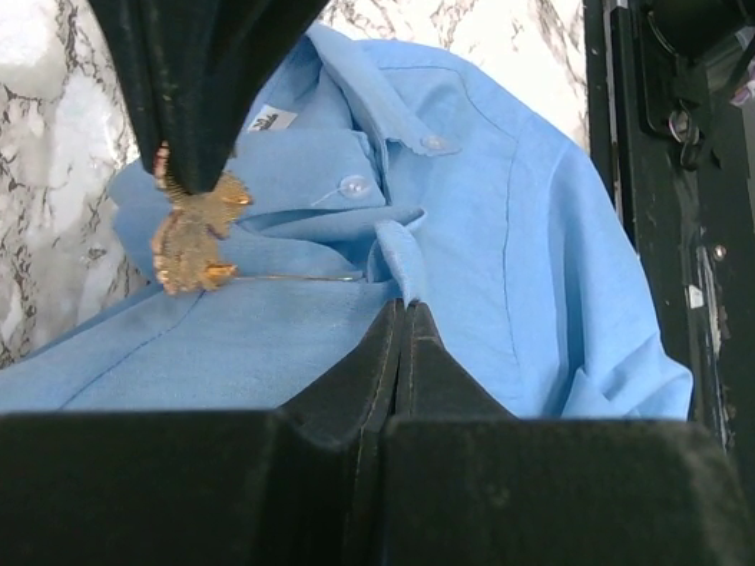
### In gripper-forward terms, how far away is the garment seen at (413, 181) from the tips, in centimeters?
13.9 centimeters

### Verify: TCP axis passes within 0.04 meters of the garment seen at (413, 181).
no

